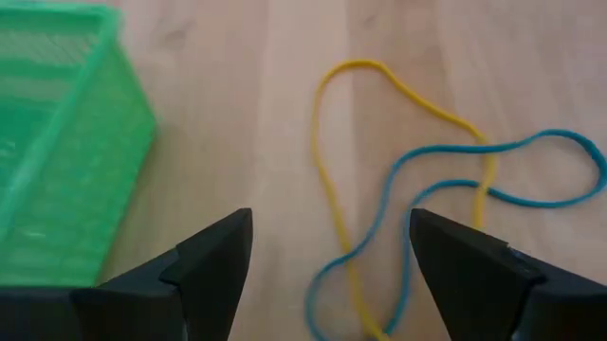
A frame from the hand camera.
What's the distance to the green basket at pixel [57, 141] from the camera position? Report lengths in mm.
~90 millimetres
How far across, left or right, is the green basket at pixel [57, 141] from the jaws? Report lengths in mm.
84 millimetres left
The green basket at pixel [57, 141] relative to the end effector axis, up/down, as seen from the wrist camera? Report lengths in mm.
34 millimetres up
